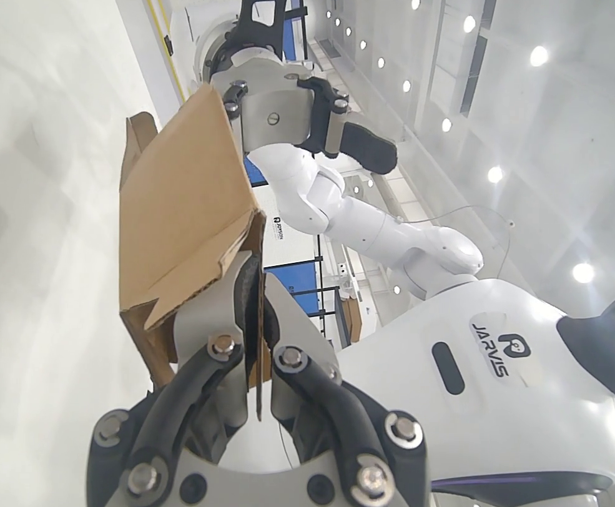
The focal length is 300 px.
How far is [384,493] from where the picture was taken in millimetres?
53

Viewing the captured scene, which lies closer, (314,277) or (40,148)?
(40,148)

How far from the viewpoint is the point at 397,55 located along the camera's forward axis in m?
5.746

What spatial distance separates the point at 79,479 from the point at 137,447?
284 mm

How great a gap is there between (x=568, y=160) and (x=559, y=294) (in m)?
1.552

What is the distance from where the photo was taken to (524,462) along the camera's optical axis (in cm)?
32.5

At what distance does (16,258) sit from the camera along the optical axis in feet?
0.656

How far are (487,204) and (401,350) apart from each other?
16.198ft

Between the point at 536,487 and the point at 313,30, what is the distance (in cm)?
856.8

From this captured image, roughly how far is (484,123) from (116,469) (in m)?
5.391

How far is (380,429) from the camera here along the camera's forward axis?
0.230ft

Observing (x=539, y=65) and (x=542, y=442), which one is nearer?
(x=542, y=442)

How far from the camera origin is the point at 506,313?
0.414 metres

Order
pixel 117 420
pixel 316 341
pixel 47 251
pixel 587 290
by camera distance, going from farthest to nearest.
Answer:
pixel 587 290
pixel 47 251
pixel 316 341
pixel 117 420

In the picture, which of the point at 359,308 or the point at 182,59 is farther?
the point at 359,308

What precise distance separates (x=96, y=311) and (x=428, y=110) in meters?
6.114

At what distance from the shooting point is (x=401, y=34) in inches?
218.15

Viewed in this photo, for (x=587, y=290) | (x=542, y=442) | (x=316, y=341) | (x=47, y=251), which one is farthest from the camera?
(x=587, y=290)

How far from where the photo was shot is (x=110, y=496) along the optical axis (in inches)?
1.98

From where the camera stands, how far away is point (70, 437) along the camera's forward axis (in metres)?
0.220

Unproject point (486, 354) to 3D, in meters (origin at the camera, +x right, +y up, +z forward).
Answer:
(0.215, -0.121, 0.377)

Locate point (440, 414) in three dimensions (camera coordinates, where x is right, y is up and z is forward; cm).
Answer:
(16.5, -19.8, 37.3)

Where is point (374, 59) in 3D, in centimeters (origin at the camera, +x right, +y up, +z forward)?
(132.6, 385.5, 636.5)
